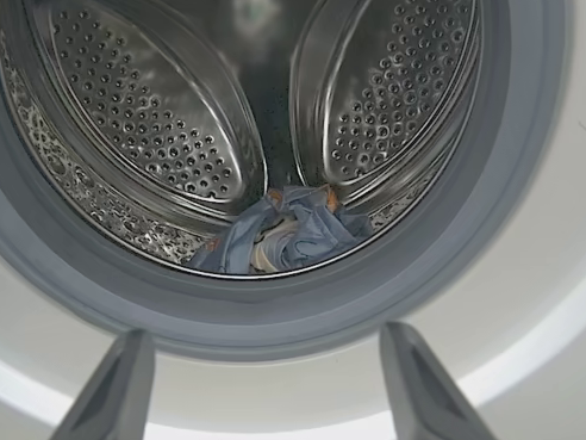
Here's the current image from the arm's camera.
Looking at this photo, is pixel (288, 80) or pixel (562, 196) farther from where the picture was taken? Pixel (288, 80)
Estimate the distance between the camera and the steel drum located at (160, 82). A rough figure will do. About 660 millimeters
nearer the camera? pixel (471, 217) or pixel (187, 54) Pixel (471, 217)
